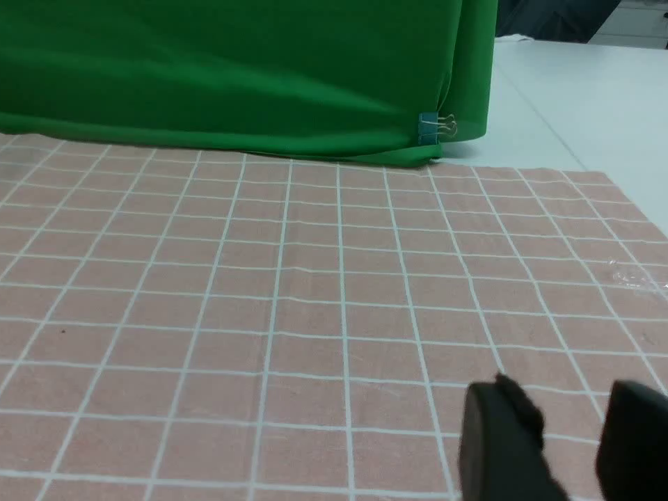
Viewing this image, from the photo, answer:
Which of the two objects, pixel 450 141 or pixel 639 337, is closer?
pixel 639 337

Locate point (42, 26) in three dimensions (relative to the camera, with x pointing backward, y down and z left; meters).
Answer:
(-0.617, -0.218, 0.284)

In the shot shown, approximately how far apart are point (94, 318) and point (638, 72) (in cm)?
96.1

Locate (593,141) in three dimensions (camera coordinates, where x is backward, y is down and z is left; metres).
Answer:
(-0.741, -0.126, -0.301)

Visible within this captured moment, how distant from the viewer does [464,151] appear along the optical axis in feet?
2.28

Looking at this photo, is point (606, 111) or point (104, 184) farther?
point (606, 111)

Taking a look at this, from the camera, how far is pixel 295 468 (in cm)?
30.5

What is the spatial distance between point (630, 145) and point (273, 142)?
1.353 ft

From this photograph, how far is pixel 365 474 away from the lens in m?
0.30

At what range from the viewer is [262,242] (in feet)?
1.61

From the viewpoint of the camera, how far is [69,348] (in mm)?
373

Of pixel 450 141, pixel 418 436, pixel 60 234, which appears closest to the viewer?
pixel 418 436

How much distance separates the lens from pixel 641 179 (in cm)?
65.1

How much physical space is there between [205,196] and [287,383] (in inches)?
9.72

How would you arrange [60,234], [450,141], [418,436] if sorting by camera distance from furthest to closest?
[450,141]
[60,234]
[418,436]

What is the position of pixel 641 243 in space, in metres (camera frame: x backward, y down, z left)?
(-0.531, -0.006, -0.256)

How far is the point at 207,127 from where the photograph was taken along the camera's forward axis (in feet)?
2.17

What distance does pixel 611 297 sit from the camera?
464mm

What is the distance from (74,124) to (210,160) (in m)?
0.16

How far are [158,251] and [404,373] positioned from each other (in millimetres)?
213

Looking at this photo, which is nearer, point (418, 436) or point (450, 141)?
point (418, 436)

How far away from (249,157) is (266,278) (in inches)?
8.66

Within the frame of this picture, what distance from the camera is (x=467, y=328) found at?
406mm
